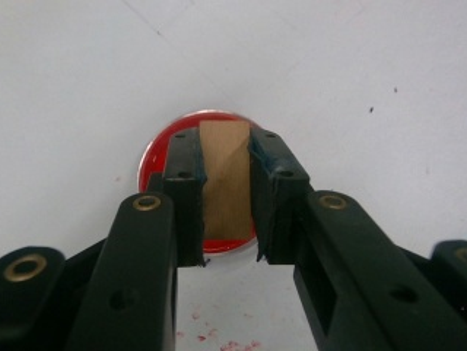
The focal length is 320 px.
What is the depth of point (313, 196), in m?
0.081
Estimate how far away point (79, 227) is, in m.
0.188
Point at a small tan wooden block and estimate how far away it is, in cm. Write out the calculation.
Pixel: (224, 135)
Opposite edges: (224, 121), (226, 238)
Size in pixels = √((226 - 224)² + (238 - 121)²) = 117 px
True size ≈ 3.9 cm
Depth = focal length × true size / size in pixels = 320 × 3.9 / 117 = 10.7 cm
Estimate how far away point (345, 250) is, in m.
0.062
